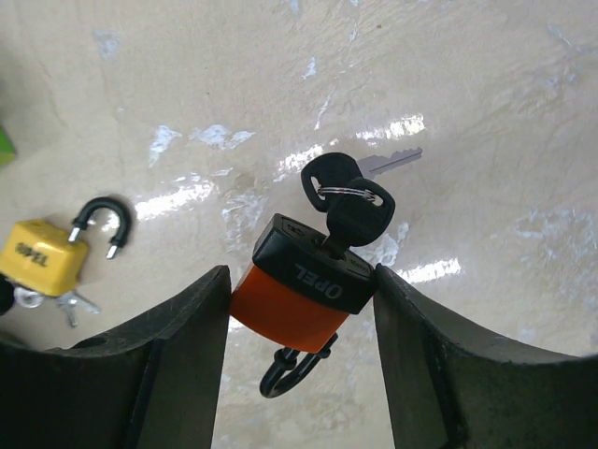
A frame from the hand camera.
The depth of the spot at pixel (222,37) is 0.227 m.
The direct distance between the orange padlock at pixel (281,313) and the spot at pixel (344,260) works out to 0.031 m.
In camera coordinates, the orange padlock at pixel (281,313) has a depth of 0.139 m.
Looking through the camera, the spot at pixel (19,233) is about 0.238 m away.
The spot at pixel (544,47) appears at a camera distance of 0.210 m.
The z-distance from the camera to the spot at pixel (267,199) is 0.243 m.
